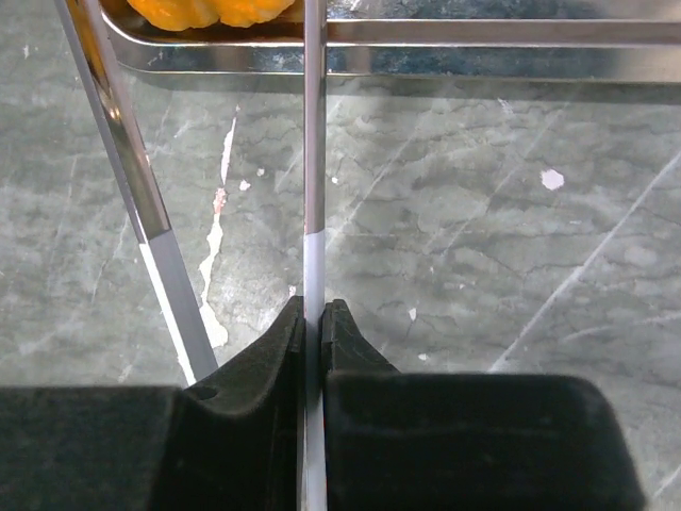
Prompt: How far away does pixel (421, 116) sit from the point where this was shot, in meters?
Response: 0.161 meters

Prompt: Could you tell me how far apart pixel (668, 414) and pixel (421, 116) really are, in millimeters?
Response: 139 millimeters

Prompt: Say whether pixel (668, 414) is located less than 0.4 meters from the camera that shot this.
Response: yes

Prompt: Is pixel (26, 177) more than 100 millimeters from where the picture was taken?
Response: yes

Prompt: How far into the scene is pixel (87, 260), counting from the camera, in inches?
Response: 7.8 inches

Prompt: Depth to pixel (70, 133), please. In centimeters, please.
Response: 18.7 centimeters

